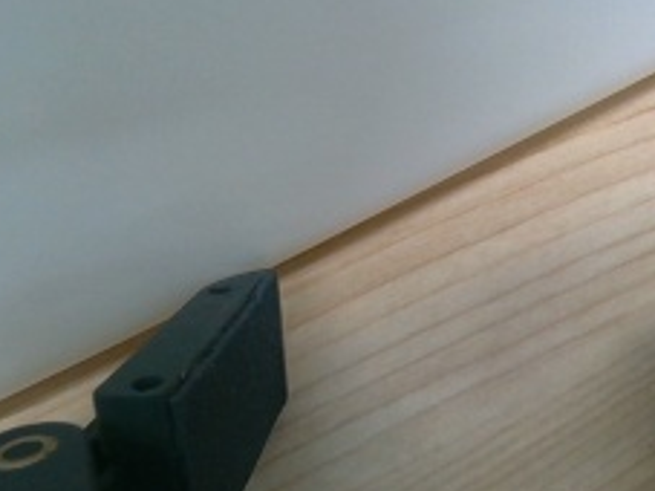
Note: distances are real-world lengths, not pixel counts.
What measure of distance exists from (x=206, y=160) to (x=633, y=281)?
0.077 m

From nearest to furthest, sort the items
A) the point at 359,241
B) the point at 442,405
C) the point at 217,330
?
the point at 217,330 → the point at 442,405 → the point at 359,241

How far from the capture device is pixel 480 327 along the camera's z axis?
10.9 centimetres

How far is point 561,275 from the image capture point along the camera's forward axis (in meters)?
0.111

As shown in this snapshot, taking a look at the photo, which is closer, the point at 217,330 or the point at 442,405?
the point at 217,330

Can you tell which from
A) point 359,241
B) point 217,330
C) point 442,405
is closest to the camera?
point 217,330

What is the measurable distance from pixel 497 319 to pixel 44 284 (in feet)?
0.235

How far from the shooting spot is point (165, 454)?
65mm

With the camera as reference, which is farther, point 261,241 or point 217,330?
point 261,241

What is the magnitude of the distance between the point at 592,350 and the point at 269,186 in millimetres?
62

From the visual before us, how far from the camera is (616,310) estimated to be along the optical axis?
10.6 centimetres

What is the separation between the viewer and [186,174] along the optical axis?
104 mm

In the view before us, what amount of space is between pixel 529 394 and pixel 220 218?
0.188ft

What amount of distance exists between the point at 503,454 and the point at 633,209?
2.20 inches

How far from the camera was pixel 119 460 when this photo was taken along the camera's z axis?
6.6cm

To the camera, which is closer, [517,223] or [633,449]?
[633,449]

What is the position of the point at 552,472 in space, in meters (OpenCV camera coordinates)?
(0.035, 0.036, 0.093)

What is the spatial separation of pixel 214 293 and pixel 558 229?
6.5cm

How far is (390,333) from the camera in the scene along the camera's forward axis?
0.111 metres

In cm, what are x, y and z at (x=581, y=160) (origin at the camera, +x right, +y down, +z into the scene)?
(5.3, -1.8, 12.4)

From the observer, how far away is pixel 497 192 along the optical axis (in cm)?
12.3

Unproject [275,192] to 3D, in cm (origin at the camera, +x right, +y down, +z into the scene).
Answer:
(-0.8, -0.9, 10.8)

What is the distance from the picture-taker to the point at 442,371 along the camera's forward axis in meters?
0.105
